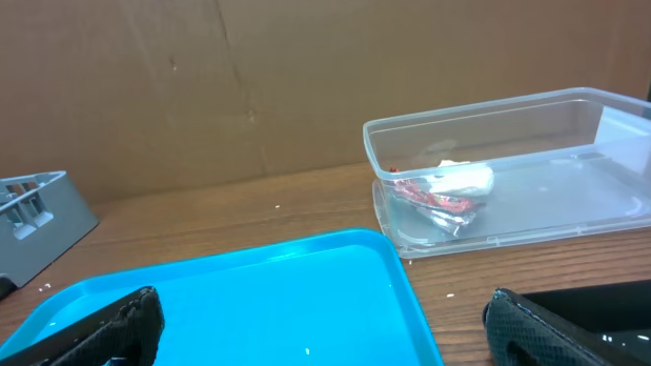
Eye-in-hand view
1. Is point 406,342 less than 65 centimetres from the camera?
yes
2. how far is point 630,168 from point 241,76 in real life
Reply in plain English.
A straight line from point 241,76 to point 630,168 would be 52.0 centimetres long.
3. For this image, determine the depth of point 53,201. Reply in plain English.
Relative to the camera, point 53,201 sits at a depth of 51.3 centimetres.
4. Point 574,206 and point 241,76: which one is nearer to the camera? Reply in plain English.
Of point 574,206 and point 241,76, the camera is closer to point 574,206.
